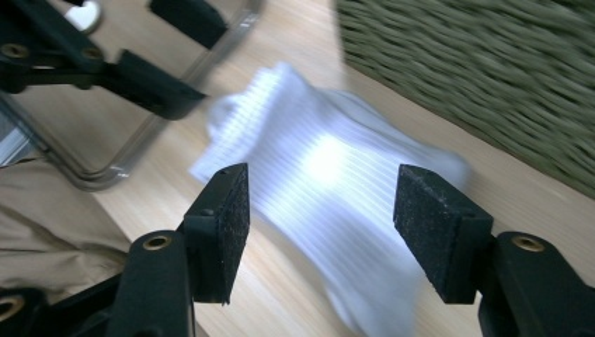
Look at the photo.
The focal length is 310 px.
The image puts the spot at x=362, y=216 at a depth of fourteen centimetres.
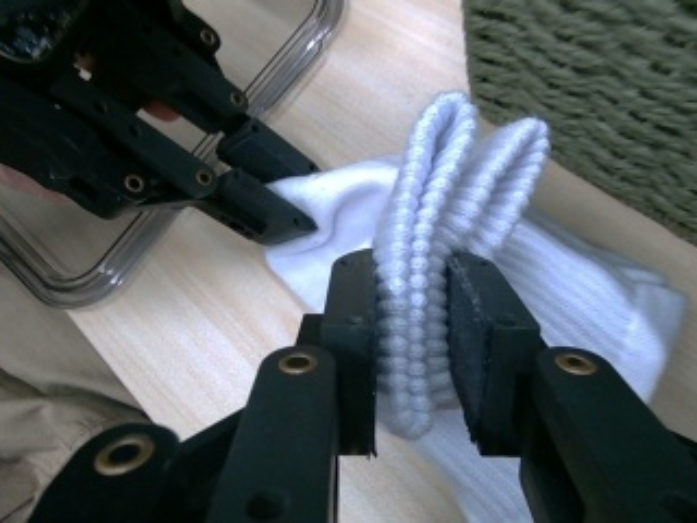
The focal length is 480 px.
The image puts the spot at x=591, y=70 at a depth of twelve centimetres.
